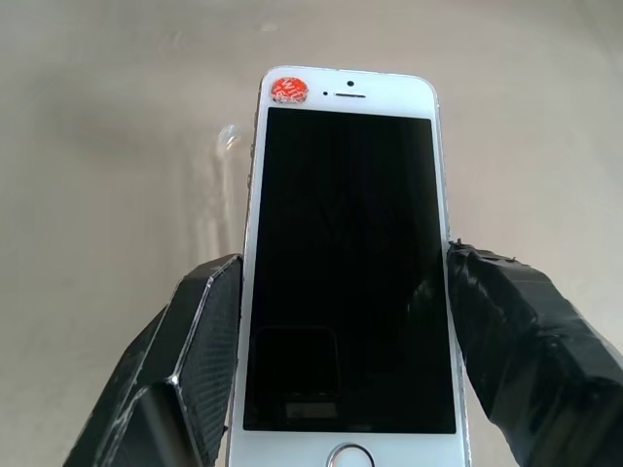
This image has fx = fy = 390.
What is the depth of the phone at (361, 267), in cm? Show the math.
Real size ≈ 5.2 cm
Endpoints: (244, 267), (445, 267)
Size in the image = 445 − 244 = 201 px
Depth = focal length × real size / size in the image = 390 × 5.2 / 201 = 10.1 cm
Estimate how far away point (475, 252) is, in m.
0.088
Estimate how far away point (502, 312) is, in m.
0.071
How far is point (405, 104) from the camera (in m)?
0.120
